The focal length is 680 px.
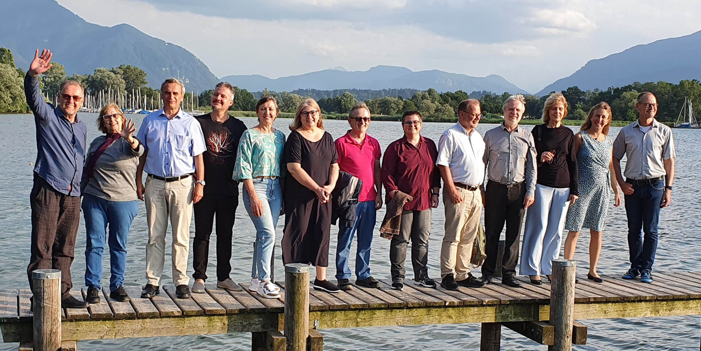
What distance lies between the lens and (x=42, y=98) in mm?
5746

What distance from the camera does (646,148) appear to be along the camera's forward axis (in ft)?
26.1

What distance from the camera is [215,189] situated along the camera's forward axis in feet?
21.8

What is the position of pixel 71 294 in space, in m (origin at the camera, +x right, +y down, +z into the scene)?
(-2.66, 1.13, 6.42)

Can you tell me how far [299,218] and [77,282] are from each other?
783 centimetres

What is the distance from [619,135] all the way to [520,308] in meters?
2.68

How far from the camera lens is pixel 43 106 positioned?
5.73m

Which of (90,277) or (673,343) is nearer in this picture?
(90,277)

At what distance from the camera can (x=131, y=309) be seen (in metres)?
6.04

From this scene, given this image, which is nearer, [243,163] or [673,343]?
[243,163]

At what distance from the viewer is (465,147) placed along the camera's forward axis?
7156 millimetres

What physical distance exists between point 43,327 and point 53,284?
1.24ft

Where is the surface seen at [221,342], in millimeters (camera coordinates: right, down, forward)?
(-1954, 2525, 10258)

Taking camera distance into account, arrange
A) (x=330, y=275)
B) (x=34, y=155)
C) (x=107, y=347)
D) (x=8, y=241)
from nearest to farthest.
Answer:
(x=107, y=347)
(x=330, y=275)
(x=8, y=241)
(x=34, y=155)

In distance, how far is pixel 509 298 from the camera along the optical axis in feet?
23.0

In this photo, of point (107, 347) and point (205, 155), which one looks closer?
point (205, 155)

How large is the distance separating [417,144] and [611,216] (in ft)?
54.3

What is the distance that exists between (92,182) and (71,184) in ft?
0.96

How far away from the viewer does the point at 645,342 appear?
10.6 meters

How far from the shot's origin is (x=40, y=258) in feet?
19.5

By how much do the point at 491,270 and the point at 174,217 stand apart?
3547 mm

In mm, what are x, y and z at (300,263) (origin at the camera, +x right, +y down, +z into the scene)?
(-493, 863, 6637)

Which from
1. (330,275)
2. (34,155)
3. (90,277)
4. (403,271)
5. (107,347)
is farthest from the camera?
(34,155)
